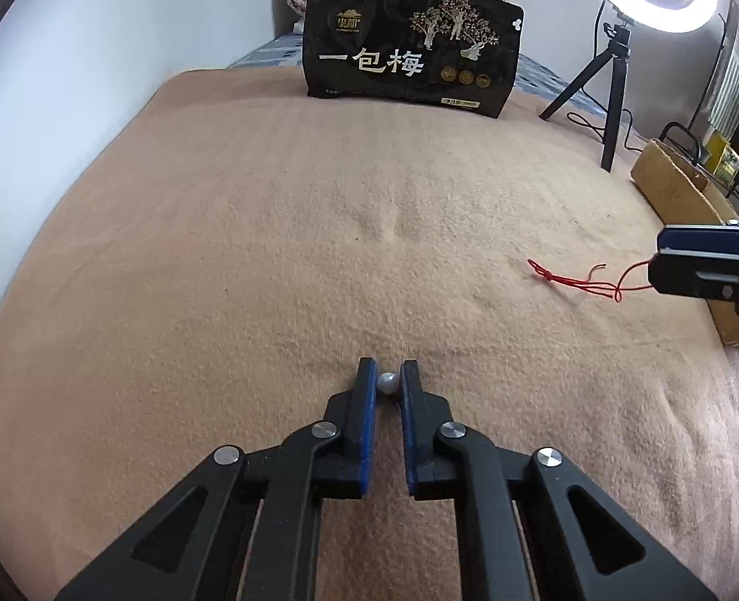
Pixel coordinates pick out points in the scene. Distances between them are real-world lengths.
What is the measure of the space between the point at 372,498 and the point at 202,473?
61 mm

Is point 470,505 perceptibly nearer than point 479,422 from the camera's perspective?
Yes

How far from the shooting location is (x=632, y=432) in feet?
0.347

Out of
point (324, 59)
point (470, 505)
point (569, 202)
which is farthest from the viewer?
point (324, 59)

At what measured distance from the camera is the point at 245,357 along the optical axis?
12.3cm

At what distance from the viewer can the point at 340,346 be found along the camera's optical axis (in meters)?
0.129

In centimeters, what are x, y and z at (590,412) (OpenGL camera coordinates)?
(10.3, -5.4, -11.4)

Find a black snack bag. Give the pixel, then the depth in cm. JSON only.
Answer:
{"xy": [410, 54], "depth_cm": 25.7}

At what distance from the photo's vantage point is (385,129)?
24.9 centimetres

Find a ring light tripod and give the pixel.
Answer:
[615,95]

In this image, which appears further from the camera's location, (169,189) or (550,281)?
(169,189)

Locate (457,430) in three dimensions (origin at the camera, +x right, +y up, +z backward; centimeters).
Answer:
(2.4, -3.6, -7.8)

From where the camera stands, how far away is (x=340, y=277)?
0.491 ft

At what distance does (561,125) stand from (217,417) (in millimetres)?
514

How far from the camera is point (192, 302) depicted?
135 millimetres

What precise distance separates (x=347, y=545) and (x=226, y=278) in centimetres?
12.9

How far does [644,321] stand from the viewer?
0.145 m

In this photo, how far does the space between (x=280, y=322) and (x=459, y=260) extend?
0.316 ft

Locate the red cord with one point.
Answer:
(578, 284)

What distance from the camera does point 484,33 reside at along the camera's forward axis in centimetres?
23.0

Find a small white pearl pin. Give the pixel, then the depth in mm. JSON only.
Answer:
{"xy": [387, 383], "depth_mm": 119}
